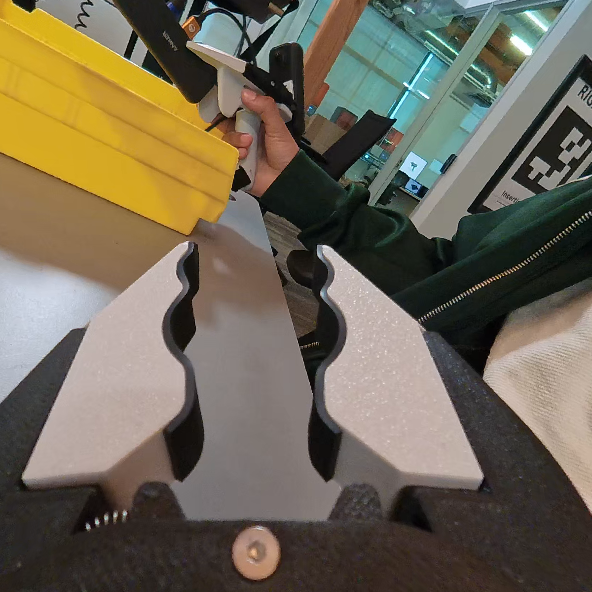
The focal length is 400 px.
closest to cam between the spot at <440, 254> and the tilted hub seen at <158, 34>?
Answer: the tilted hub seen at <158, 34>
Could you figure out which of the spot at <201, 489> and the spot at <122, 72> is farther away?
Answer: the spot at <122, 72>
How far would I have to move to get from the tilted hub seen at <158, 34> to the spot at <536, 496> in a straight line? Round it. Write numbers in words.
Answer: forty-five centimetres
